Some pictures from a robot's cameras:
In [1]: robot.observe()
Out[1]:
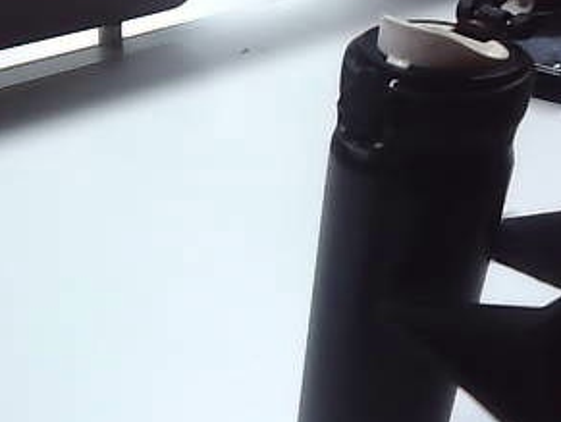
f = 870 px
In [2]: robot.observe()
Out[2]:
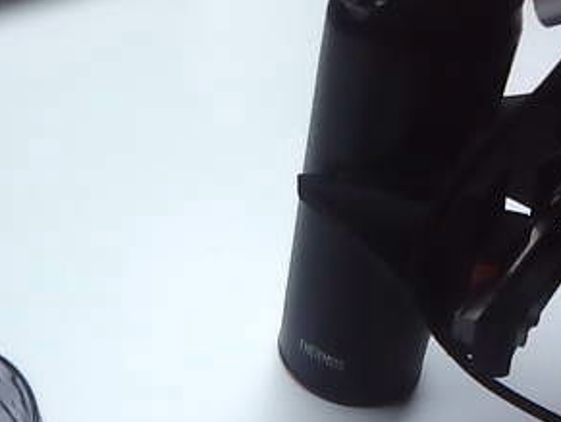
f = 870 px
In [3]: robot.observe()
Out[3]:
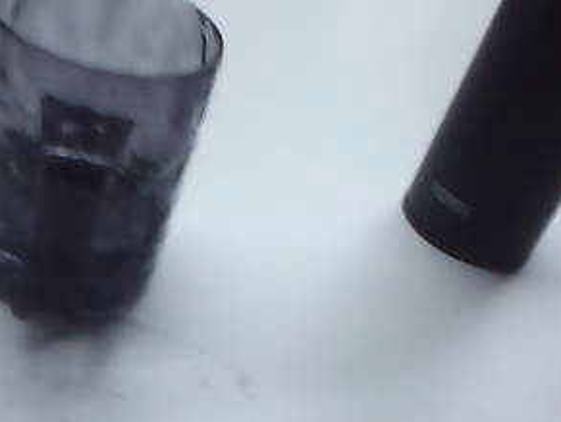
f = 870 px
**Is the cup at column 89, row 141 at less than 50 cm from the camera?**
yes

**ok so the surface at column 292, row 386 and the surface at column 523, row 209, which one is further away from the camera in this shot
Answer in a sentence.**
Comparing the surface at column 523, row 209 and the surface at column 292, row 386, the more distant object is the surface at column 523, row 209.

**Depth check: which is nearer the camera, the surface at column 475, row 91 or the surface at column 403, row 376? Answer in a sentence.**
Of the surface at column 475, row 91 and the surface at column 403, row 376, the camera is closer to the surface at column 403, row 376.

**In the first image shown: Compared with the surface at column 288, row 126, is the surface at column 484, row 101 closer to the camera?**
yes

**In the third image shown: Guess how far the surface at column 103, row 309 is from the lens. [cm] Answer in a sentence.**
Relative to the camera, the surface at column 103, row 309 sits at a depth of 30.2 cm.

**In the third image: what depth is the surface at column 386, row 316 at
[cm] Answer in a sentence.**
The camera sees the surface at column 386, row 316 at a depth of 36.0 cm.

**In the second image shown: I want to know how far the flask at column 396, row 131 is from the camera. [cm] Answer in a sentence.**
Along the camera's viewing axis, the flask at column 396, row 131 is 29.8 cm out.

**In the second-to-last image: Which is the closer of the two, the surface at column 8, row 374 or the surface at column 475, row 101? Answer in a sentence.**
Of the two, the surface at column 8, row 374 and the surface at column 475, row 101, the one nearest the camera is the surface at column 8, row 374.

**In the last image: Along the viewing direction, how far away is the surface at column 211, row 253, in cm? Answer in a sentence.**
The surface at column 211, row 253 appears at a camera distance of 35.7 cm.

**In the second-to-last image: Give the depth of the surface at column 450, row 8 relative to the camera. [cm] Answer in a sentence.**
Seen from the camera, the surface at column 450, row 8 lies at a depth of 27.1 cm.

